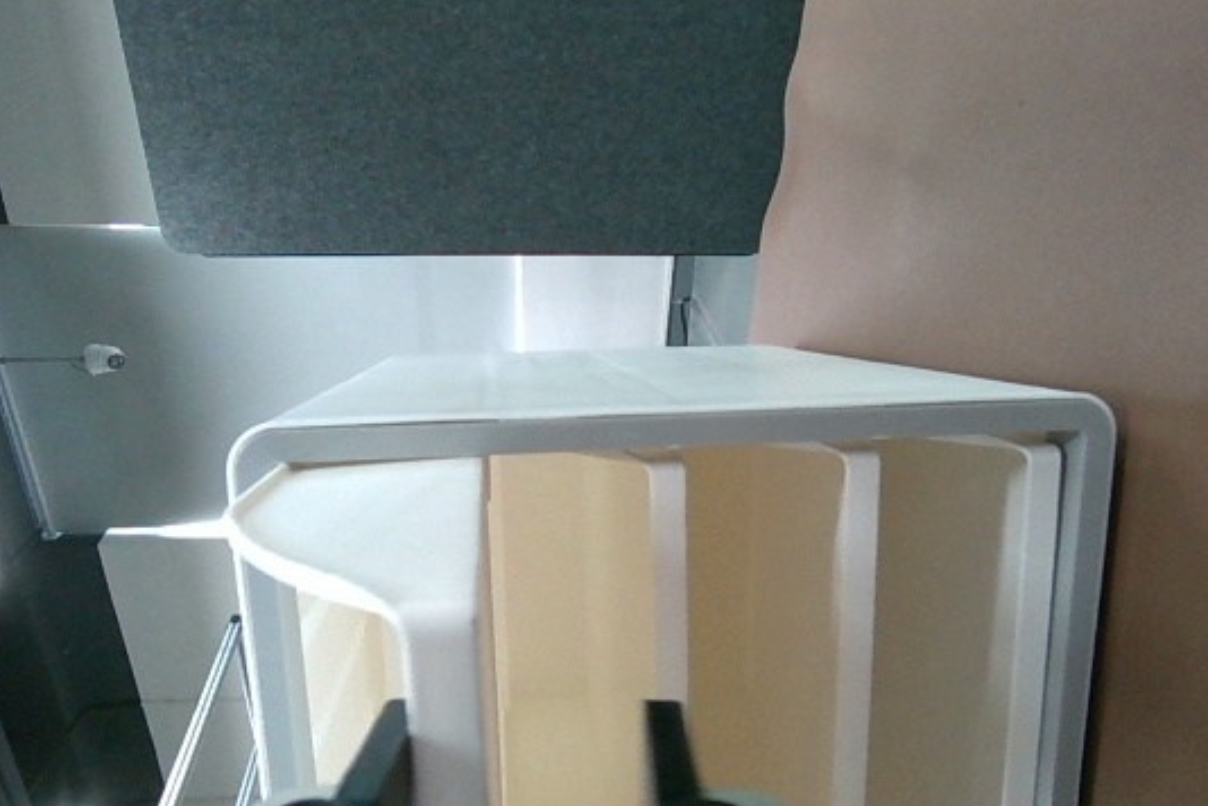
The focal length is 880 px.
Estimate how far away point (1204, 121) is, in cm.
26.3
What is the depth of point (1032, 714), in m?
0.317
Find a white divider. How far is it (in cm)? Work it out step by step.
Pixel: (971, 503)
Opposite edges: (873, 670), (1043, 675)
Span in pixels = sqrt((1043 - 873)**2 + (675 - 670)**2) = 170 px
Actual span ~ 6.0 cm
Distance from the camera = focal length * actual span / span in pixels = 880 * 6.0 / 170 = 31.1 cm
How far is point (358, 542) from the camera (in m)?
0.203
